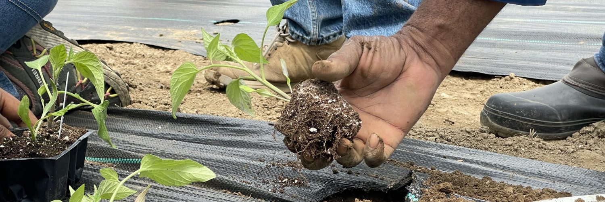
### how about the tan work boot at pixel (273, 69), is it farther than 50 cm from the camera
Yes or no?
yes

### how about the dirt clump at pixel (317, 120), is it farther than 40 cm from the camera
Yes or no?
yes

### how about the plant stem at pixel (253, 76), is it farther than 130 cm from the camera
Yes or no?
no

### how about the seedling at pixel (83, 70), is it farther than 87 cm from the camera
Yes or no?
no

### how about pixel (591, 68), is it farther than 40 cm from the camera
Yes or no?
yes

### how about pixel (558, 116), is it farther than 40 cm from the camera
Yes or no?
yes

